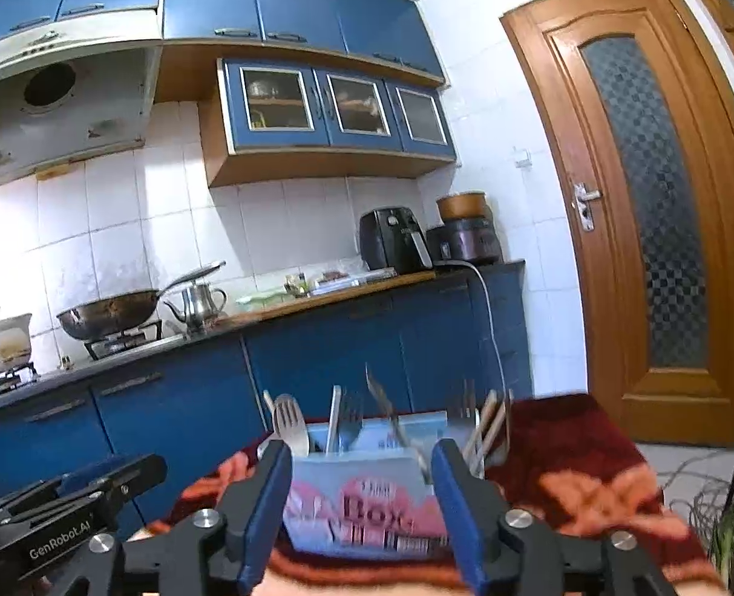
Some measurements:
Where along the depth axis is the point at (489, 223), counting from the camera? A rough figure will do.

1.53 m.

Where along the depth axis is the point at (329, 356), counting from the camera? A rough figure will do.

0.97 m.

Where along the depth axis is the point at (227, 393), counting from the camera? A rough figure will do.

0.80 m.

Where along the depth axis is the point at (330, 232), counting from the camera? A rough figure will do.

1.60 m.

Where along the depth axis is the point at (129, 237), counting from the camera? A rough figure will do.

1.11 m.

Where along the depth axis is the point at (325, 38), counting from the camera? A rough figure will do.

1.21 m.

